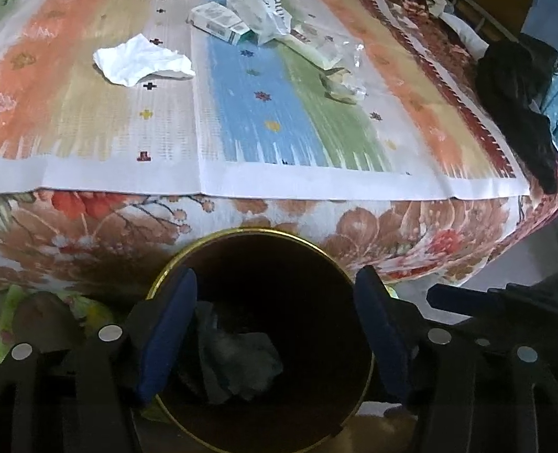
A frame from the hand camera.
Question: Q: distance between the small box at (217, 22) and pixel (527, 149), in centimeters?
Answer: 72.5 centimeters

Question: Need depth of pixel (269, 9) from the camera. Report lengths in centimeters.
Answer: 40.1 centimeters

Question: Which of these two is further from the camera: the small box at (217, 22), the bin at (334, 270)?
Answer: the small box

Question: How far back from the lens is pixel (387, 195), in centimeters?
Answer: 39.5 centimeters

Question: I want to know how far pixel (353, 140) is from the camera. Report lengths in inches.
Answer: 16.1 inches

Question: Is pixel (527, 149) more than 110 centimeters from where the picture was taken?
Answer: nope

